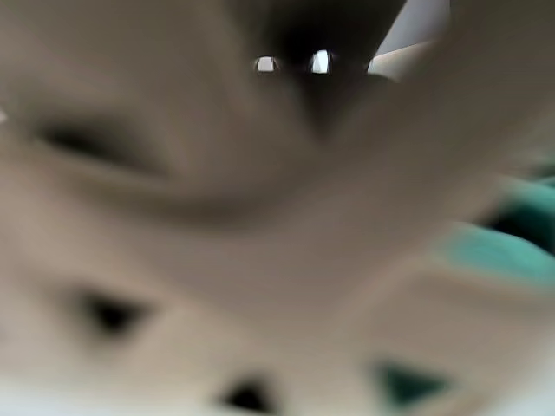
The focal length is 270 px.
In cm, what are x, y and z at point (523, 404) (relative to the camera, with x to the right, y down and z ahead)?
(3.7, 2.6, 3.8)

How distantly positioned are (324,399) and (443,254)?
0.065 meters

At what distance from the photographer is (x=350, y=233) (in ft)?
0.134

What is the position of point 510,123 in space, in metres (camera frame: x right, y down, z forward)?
(0.031, -0.013, 0.035)

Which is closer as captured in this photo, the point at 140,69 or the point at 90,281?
the point at 140,69

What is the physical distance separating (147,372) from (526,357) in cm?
9.2

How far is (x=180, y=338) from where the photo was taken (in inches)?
3.32

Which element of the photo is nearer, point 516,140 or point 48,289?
point 516,140

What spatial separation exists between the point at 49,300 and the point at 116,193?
0.062 meters

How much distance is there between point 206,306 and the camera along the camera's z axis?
81 millimetres

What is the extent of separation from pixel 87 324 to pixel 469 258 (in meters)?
0.100

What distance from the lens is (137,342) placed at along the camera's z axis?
0.087 m

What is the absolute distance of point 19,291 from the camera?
0.177 ft

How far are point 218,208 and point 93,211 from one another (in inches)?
0.73

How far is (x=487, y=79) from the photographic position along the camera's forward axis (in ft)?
0.106

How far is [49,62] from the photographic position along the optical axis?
0.037m

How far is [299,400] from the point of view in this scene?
0.268 feet

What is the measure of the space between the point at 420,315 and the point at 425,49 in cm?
3.6

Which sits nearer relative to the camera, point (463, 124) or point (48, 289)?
point (463, 124)

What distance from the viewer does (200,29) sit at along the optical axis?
3.9cm

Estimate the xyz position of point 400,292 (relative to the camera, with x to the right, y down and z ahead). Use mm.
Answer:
(20, 11, 41)
